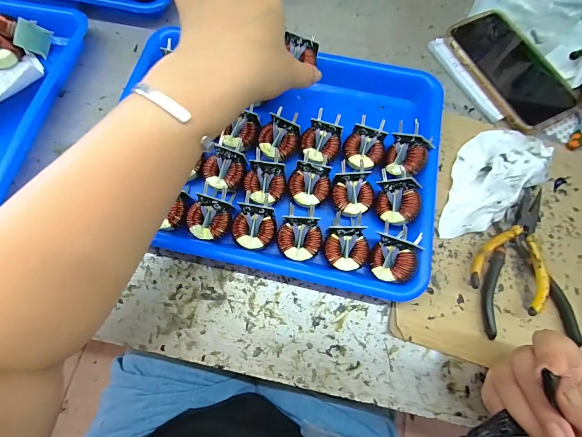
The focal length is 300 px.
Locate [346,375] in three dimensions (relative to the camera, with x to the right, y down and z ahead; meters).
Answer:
(0.049, 0.137, 0.263)

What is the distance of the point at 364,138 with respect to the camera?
1.007 ft

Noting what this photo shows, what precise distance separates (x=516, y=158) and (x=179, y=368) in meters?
0.432

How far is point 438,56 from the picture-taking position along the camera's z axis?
0.374 m

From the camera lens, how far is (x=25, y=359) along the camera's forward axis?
165mm

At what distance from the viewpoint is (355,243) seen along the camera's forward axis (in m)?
0.273

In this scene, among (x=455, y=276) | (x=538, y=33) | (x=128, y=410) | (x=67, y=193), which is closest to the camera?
(x=67, y=193)

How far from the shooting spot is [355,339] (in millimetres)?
272

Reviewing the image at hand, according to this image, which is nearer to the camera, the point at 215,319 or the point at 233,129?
the point at 215,319

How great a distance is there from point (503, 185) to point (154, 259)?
348 mm

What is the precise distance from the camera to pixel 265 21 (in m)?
0.193

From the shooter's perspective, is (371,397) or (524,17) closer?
(371,397)

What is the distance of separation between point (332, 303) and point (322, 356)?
1.82 inches

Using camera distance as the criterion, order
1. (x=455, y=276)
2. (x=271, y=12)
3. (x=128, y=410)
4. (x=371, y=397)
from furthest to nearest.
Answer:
(x=128, y=410), (x=455, y=276), (x=371, y=397), (x=271, y=12)

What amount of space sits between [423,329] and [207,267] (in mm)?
209

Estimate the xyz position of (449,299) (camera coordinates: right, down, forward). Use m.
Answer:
(0.149, 0.076, 0.282)

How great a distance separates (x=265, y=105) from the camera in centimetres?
34.5

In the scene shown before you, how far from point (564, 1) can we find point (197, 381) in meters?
0.639

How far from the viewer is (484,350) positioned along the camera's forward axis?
26.5 cm

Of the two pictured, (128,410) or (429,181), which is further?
(128,410)

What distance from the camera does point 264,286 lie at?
0.935 feet

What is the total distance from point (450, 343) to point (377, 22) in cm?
39.2

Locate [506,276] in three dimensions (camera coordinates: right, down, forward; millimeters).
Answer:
(208, 56, 289)
